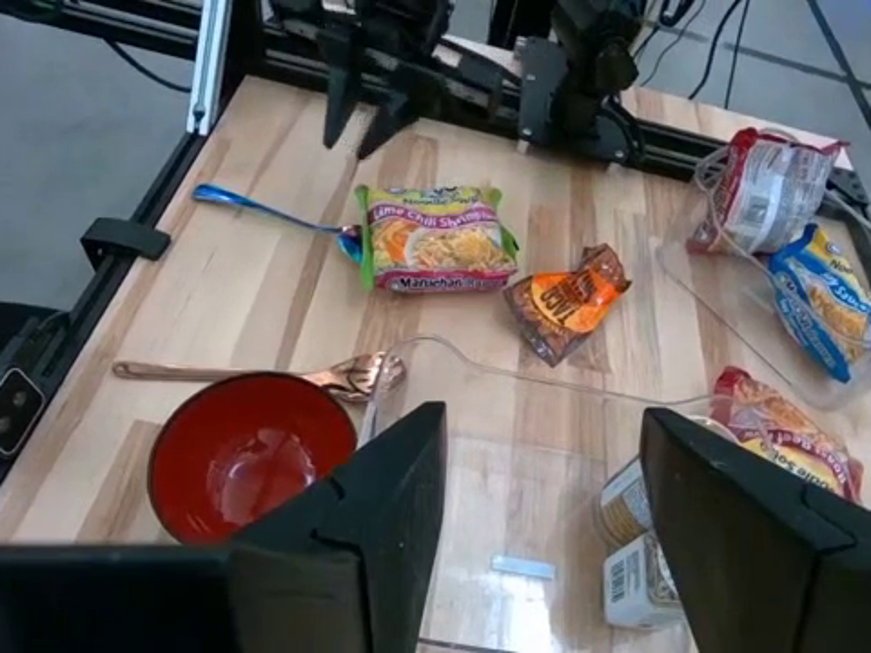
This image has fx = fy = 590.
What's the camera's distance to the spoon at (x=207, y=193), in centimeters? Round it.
The depth is 52 centimeters.
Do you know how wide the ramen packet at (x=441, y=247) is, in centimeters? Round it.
I'd say 13 centimeters.
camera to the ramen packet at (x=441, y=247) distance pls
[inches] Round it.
Maybe 20 inches.
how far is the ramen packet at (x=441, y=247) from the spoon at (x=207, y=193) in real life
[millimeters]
They're about 216 millimeters apart.
